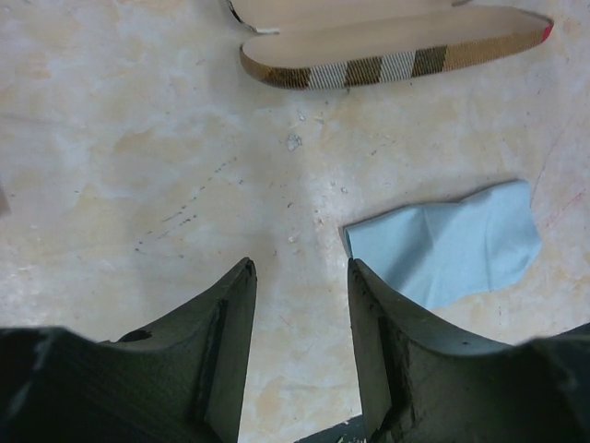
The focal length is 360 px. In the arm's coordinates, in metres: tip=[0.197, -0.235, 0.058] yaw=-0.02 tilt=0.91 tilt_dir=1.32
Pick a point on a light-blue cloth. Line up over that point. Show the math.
Light-blue cloth: at (441, 253)
Where the gripper would land: (278, 258)
Offset right in the picture ≈ 0.097 m
Offset up in the picture ≈ 0.001 m
Picture right, in the arm's axes = (cos(yaw), sin(yaw)) = (cos(-0.02), sin(-0.02)) = (1.000, -0.020)
Picture up, in the arm's axes = (-sin(yaw), cos(yaw)) = (0.020, 1.000)
Move = offset right × picture right + offset up × picture up = 0.097 × (1.000, -0.020) + 0.001 × (0.020, 1.000) = (0.097, -0.001) m
New position = tip + move = (0.197, -0.235) + (0.097, -0.001) = (0.294, -0.236) m
Length of the move = √(0.097² + (-0.001)²) = 0.097 m
Lined up before the move (within 0.02 m)? 0.097 ≥ 0.02, so no
